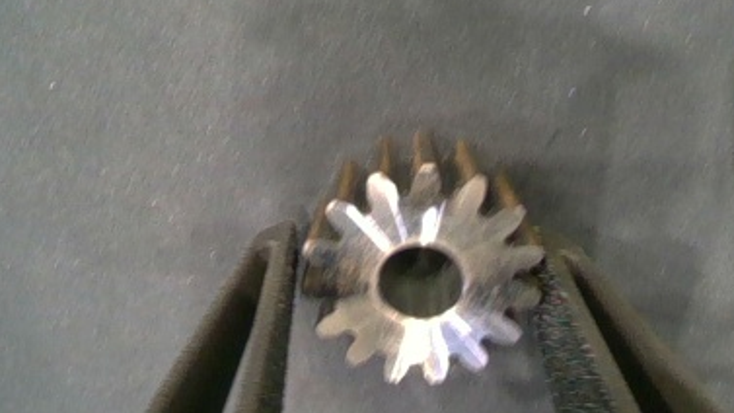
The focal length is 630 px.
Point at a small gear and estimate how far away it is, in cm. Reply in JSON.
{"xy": [425, 265], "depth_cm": 12.0}
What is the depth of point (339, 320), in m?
0.12
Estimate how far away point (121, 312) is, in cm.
14.8
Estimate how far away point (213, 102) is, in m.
0.13
